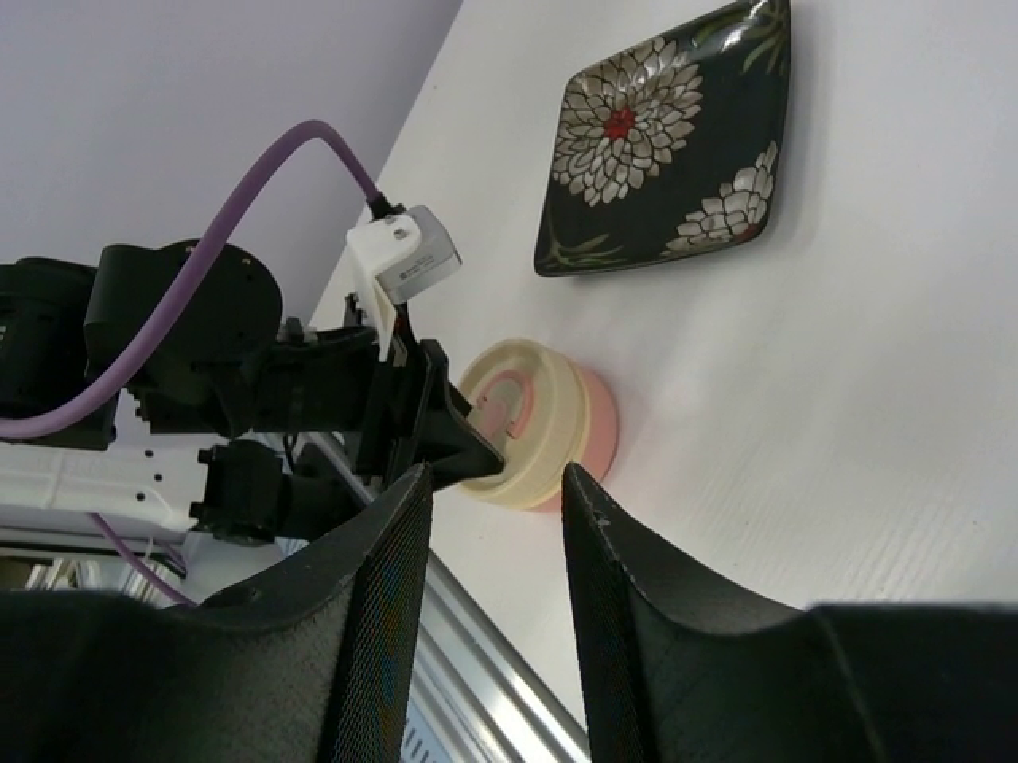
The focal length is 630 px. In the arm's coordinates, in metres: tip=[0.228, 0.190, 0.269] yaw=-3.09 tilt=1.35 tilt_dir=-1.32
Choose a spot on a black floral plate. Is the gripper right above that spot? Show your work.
Black floral plate: at (673, 123)
Where the gripper would land: (820, 567)
Offset right in the image ~ -0.039 m
Offset up in the image ~ 0.323 m
Image right, in the arm's axes = (cos(yaw), sin(yaw)) = (cos(-3.09), sin(-3.09)) = (-0.999, -0.052)
Image up, in the arm's axes = (-sin(yaw), cos(yaw)) = (0.052, -0.999)
Move = offset right * image right + offset up * image up = -0.039 * (-0.999, -0.052) + 0.323 * (0.052, -0.999) = (0.056, -0.321) m
Goal = tip + move = (0.228, 0.190) + (0.056, -0.321) = (0.284, -0.131) m
Distance to move = sqrt(0.056**2 + (-0.321)**2) = 0.326 m
Lined up (within 0.02 m)? 0.326 >= 0.02, so no
